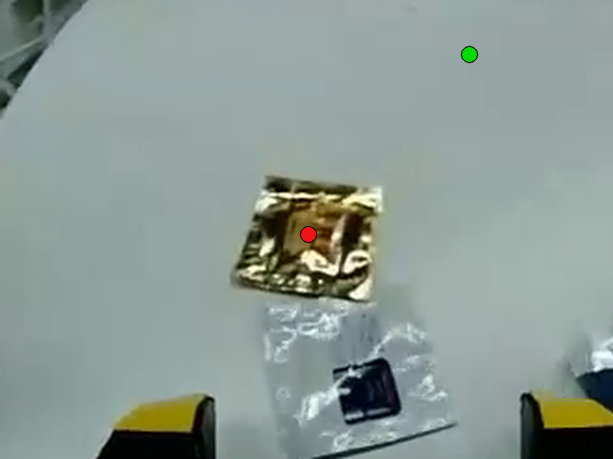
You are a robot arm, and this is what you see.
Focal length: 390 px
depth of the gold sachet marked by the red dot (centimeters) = 18
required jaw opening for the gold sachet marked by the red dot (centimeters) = 6
